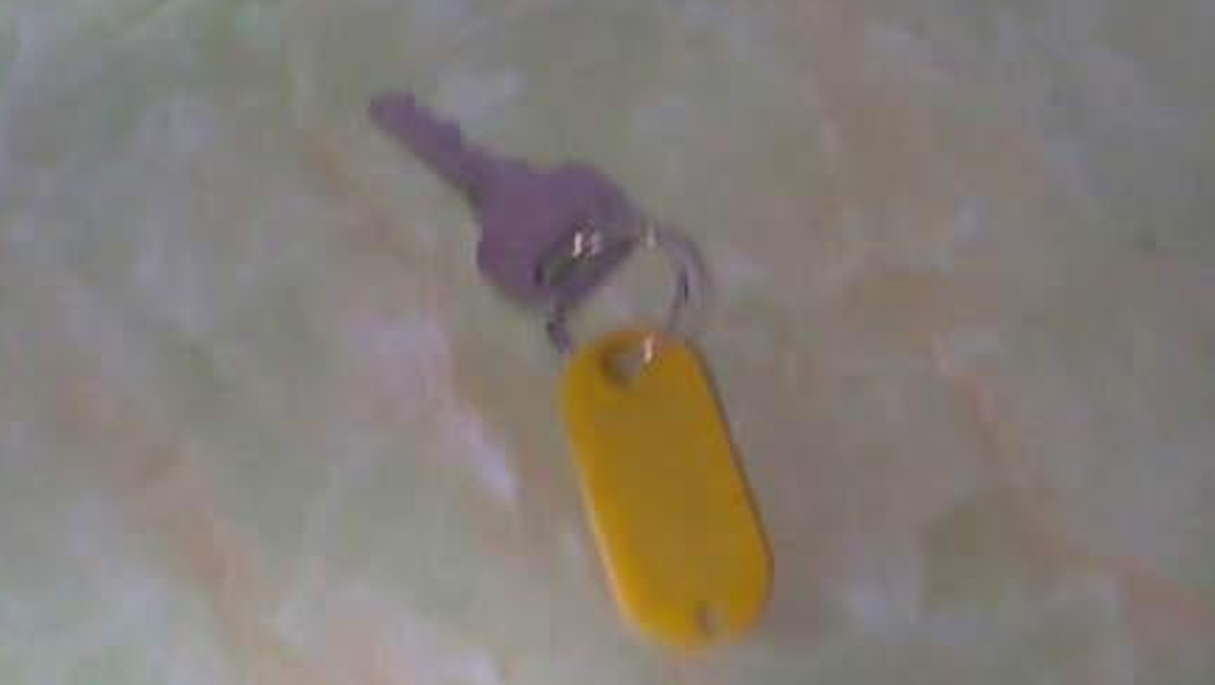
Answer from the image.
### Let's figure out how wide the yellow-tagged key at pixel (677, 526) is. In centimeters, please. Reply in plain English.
2.2cm, roughly.

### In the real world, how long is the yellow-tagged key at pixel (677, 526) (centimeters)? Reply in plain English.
Probably 4.9cm.

